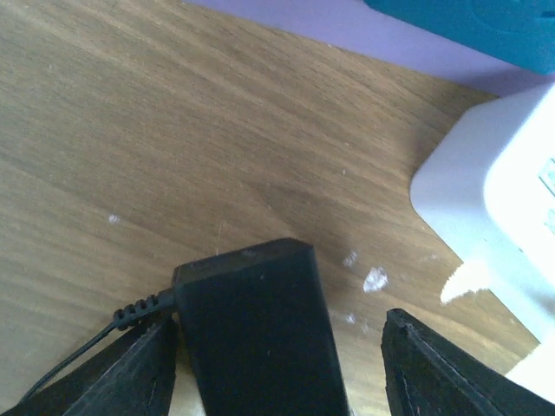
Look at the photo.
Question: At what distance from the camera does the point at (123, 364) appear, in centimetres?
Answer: 6.6 cm

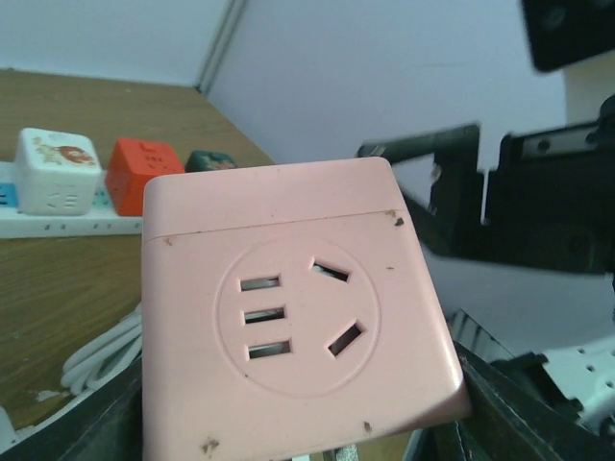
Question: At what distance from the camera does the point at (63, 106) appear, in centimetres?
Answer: 52.4 cm

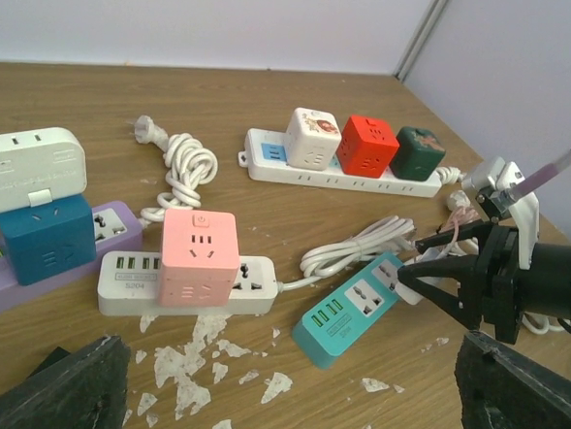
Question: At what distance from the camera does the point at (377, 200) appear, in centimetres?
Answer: 55.7 cm

